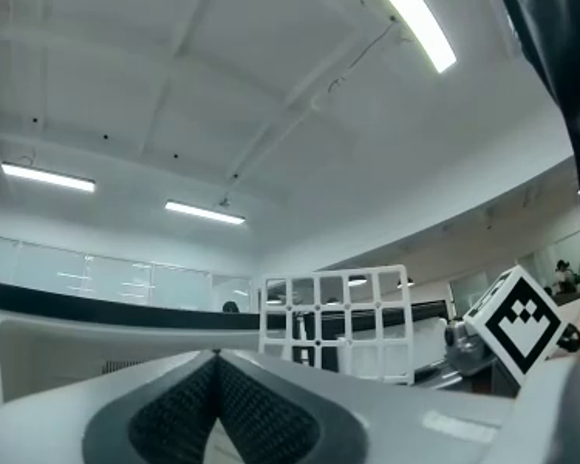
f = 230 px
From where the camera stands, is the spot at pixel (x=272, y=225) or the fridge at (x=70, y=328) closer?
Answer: The fridge at (x=70, y=328)
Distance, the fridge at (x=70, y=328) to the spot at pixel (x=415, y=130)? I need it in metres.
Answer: 4.413 metres
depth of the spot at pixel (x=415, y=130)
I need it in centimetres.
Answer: 356.2 centimetres
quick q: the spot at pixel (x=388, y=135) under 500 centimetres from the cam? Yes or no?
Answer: Yes
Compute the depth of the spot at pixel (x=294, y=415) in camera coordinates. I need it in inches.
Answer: 2.6 inches
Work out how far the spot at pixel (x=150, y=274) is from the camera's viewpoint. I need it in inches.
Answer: 147.6 inches
